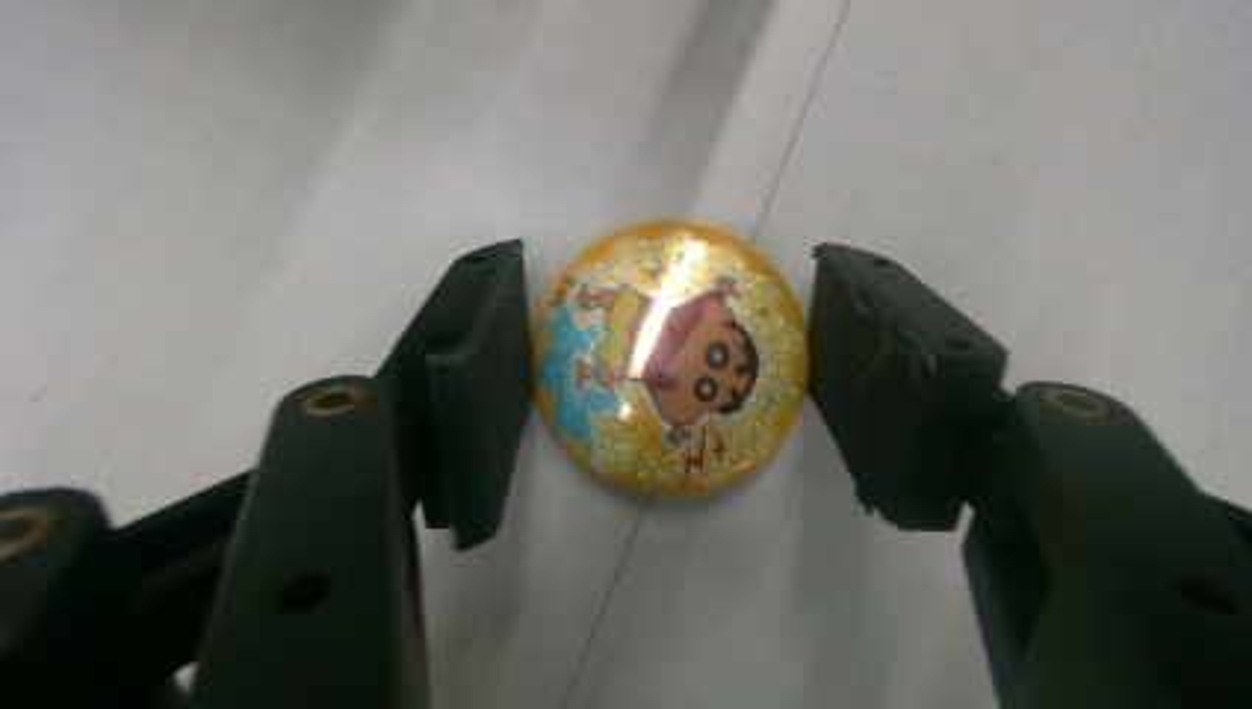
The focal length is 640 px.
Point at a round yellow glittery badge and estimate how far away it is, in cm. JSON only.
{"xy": [671, 347], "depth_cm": 10.0}
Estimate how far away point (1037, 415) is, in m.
0.068
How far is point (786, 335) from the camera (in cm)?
10.1
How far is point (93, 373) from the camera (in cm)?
9.9
